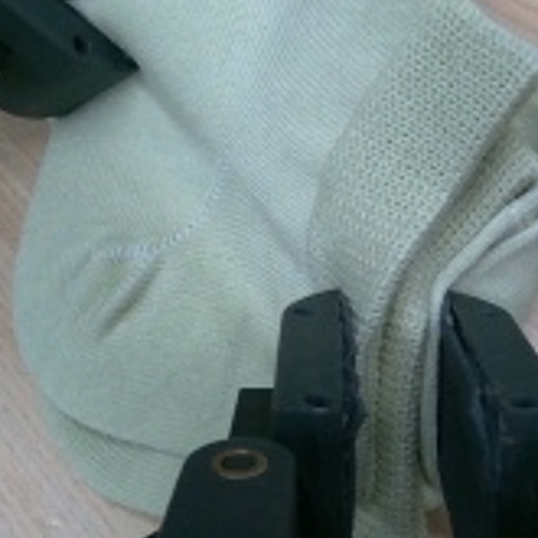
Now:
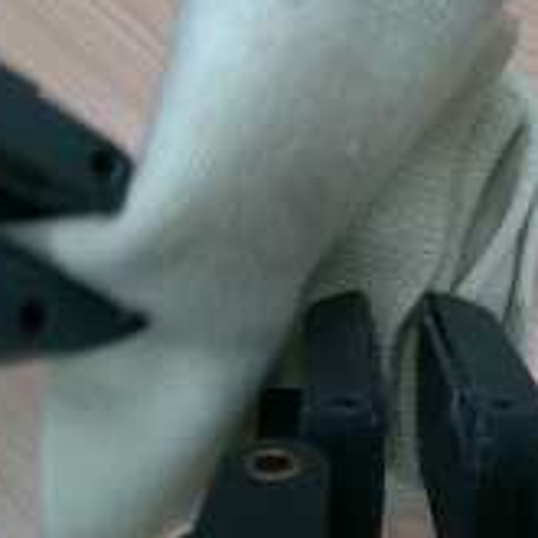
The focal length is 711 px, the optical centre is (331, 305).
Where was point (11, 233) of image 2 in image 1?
moved
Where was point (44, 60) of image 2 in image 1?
out of view
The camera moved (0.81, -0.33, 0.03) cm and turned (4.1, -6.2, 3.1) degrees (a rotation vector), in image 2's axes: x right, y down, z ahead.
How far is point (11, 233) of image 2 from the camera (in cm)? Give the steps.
Same point in image 1: it moved, so can't triangulate
Estimated depth ~ 6.8 cm
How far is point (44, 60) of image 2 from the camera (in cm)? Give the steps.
Same point in image 1: out of view, so can't triangulate
Estimated depth ~ 16.9 cm
